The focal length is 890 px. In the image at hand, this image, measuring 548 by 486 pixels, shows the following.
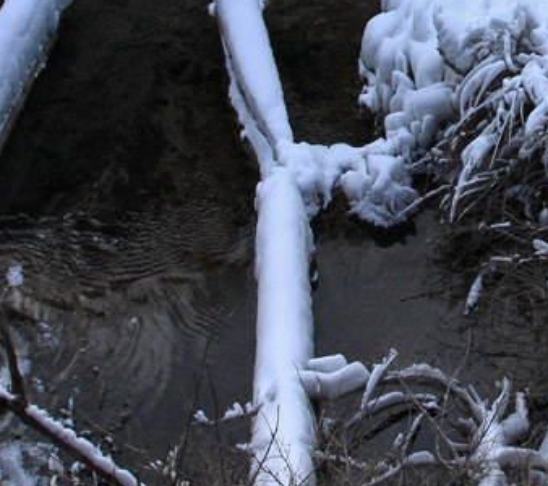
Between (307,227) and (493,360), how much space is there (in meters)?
1.50

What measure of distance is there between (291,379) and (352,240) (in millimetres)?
1840

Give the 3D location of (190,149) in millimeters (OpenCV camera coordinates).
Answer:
(-690, -770, 7325)

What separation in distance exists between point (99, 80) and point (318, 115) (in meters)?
2.05

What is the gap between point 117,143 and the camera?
7.40 metres

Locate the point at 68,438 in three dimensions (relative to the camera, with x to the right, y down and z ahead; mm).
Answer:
(-892, 841, 3956)

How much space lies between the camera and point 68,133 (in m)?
7.50

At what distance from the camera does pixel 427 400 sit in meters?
5.47

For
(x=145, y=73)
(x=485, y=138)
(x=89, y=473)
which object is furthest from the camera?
(x=145, y=73)

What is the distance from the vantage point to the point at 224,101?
25.4 ft

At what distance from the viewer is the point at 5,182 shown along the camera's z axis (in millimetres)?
7062

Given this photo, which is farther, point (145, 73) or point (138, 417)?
point (145, 73)

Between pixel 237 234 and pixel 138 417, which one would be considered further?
pixel 237 234

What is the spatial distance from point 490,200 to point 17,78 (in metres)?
3.99

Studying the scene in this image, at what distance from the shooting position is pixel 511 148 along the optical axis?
20.6 ft

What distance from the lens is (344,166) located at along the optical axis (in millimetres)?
6751

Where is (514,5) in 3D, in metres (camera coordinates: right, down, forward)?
(1.87, -1.85, 6.91)

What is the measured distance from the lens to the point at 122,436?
5.44 metres

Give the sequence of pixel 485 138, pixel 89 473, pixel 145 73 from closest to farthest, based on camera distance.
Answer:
pixel 89 473 < pixel 485 138 < pixel 145 73

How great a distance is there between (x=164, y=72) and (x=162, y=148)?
1081 mm

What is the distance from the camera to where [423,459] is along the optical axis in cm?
487

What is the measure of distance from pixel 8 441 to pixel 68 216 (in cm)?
197

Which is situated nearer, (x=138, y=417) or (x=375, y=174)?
(x=138, y=417)
